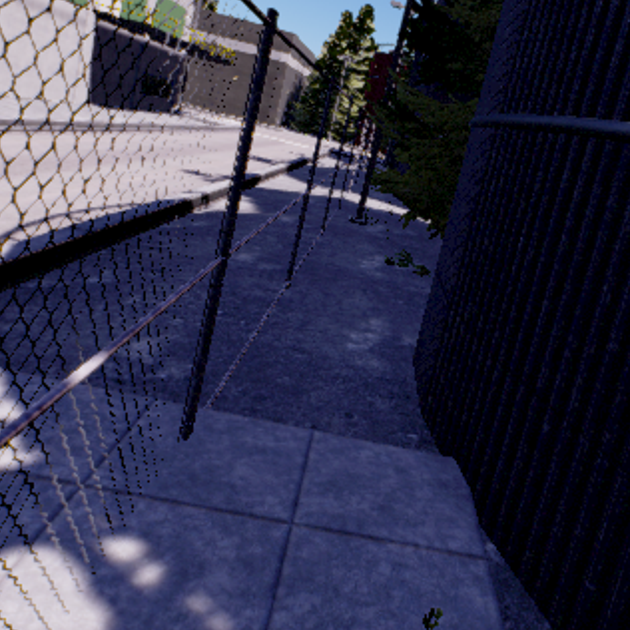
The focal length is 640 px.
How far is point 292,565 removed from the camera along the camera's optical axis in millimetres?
3822

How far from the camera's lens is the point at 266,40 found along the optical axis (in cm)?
406

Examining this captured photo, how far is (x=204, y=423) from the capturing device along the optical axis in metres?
5.17

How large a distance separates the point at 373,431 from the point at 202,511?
6.76ft

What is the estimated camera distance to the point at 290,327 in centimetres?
808

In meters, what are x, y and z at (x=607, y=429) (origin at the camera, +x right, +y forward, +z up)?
(1.68, 3.51, -0.65)

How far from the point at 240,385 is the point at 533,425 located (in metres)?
2.95

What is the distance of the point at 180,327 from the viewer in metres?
7.48

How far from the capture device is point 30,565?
141 inches

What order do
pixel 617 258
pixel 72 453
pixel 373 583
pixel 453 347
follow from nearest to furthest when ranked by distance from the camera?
pixel 617 258
pixel 373 583
pixel 72 453
pixel 453 347

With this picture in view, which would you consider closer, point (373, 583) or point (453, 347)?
point (373, 583)

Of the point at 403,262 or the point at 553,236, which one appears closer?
the point at 553,236

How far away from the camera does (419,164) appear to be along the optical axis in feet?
48.8

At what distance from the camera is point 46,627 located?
120 inches

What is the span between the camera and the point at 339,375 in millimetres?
6921

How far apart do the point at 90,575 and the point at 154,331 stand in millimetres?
3905

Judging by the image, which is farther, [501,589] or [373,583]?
[501,589]

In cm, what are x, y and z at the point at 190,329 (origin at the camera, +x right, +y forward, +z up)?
(-130, 747, -11)

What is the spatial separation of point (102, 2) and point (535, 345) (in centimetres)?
3924

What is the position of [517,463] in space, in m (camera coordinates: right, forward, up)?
(1.40, 4.33, -1.00)

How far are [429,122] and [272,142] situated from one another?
33.7m

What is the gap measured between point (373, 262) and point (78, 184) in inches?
268

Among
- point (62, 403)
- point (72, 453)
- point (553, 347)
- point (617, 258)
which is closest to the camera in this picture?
point (617, 258)
